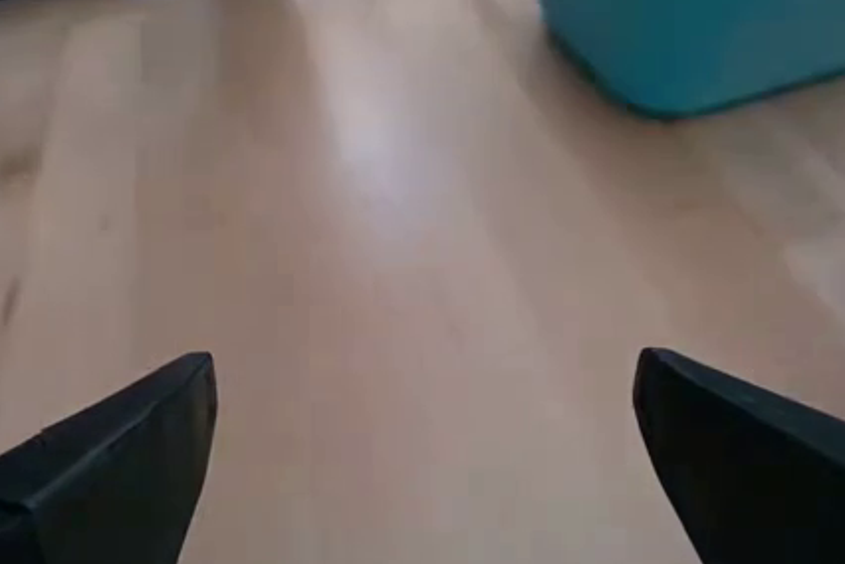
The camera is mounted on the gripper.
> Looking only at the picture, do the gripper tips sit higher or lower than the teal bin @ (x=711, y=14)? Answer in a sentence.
In the picture, the gripper tips appear lower than the teal bin @ (x=711, y=14).
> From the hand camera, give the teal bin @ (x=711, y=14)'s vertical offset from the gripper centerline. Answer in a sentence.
You need 6.5 cm up.
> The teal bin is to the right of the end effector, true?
Yes.
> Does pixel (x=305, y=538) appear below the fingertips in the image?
Yes.
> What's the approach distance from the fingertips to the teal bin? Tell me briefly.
Estimated 16.0 cm.
